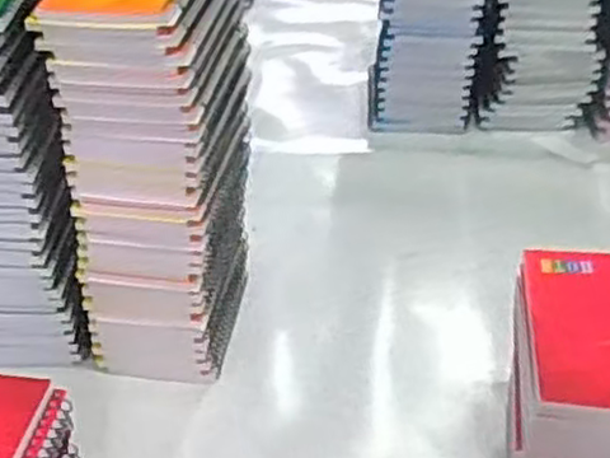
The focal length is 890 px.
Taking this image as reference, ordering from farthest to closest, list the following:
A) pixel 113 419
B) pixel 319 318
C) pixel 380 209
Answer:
pixel 380 209, pixel 319 318, pixel 113 419

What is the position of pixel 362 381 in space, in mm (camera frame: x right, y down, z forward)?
(41, 111, 648)

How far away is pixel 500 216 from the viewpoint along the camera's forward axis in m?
0.802

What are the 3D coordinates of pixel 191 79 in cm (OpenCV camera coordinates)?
(-6.6, -8.6, 51.5)

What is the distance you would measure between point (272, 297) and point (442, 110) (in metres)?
0.293

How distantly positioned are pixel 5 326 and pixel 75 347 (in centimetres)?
5.3

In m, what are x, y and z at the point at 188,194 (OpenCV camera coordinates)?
(-0.073, -0.022, 0.553)

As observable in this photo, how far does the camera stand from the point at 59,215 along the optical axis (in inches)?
23.09

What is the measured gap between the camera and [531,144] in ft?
2.941

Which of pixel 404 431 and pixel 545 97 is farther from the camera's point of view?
pixel 545 97

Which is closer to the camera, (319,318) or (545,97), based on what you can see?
(319,318)

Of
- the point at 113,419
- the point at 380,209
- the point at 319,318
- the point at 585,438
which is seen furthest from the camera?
the point at 380,209

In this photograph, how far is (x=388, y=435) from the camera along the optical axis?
2.004ft

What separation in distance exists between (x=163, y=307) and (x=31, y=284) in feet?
0.309

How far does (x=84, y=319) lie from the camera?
2.045 ft

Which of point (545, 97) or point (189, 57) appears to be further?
point (545, 97)

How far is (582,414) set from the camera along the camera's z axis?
0.472 metres

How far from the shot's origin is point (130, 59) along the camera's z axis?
50.8 centimetres

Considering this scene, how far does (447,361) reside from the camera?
66.6 centimetres

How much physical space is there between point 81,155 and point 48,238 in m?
0.073

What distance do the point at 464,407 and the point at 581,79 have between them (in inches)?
15.10

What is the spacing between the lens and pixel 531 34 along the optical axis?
0.854 metres
